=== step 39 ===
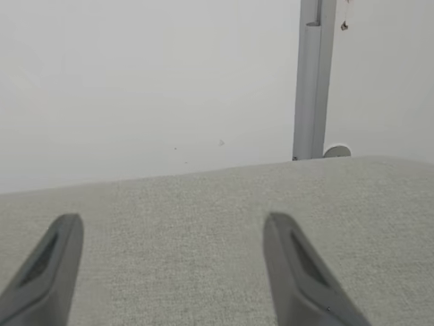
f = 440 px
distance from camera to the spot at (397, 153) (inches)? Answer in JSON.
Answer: {"value_in": 30.6}
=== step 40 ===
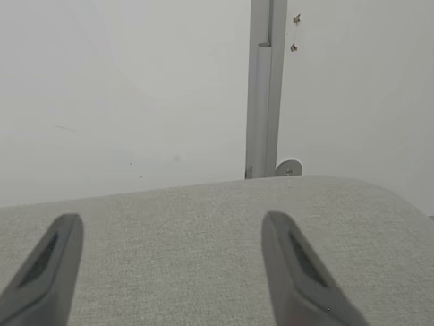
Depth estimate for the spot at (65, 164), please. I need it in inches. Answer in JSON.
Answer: {"value_in": 23.3}
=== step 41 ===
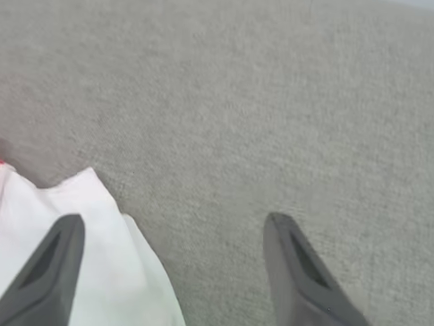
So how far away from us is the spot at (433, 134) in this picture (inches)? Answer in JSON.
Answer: {"value_in": 11.1}
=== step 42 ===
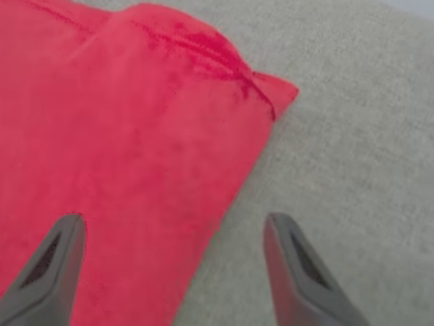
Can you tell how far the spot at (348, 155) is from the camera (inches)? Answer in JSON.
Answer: {"value_in": 9.8}
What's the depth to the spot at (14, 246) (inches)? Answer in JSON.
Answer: {"value_in": 8.3}
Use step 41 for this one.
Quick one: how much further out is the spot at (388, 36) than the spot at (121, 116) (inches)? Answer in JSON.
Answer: {"value_in": 3.0}
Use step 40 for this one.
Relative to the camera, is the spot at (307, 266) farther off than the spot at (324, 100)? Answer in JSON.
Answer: {"value": false}
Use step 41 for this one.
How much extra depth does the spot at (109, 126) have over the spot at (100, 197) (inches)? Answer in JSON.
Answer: {"value_in": 1.3}
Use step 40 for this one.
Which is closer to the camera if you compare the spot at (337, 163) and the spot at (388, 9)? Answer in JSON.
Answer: {"value": "spot at (388, 9)"}
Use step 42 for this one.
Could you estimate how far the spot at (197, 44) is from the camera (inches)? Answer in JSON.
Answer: {"value_in": 10.1}
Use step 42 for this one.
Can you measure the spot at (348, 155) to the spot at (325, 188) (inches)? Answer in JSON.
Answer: {"value_in": 1.0}
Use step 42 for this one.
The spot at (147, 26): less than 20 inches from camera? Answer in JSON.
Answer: {"value": true}
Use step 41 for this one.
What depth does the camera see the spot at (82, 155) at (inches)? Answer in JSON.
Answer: {"value_in": 9.3}
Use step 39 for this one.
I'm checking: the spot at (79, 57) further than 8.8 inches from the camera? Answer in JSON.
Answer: {"value": true}
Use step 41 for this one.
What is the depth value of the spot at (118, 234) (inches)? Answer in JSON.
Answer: {"value_in": 8.2}
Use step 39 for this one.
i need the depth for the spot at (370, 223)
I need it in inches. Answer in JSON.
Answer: {"value_in": 14.7}
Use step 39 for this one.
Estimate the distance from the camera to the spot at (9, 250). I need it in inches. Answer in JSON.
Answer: {"value_in": 13.2}
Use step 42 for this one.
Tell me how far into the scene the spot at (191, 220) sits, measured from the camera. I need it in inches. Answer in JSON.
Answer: {"value_in": 8.8}
